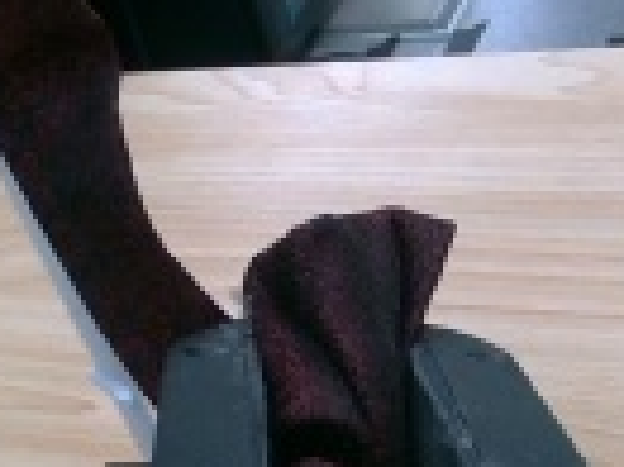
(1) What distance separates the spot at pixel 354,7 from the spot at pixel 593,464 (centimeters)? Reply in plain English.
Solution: Approximately 176.5 cm.
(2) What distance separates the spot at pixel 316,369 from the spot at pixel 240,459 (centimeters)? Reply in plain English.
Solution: Approximately 1.9 cm.
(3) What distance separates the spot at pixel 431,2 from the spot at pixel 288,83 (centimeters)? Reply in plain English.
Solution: Approximately 151.9 cm.
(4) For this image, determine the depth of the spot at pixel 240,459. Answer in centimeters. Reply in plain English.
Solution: It's 8.0 cm away.
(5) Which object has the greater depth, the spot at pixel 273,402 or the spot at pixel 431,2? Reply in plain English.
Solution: The spot at pixel 431,2 is further away.
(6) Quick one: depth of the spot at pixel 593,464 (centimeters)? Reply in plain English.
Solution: It's roughly 24.5 cm from the lens.
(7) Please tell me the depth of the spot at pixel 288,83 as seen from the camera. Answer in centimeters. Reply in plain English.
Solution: The spot at pixel 288,83 sits about 42.3 cm away.
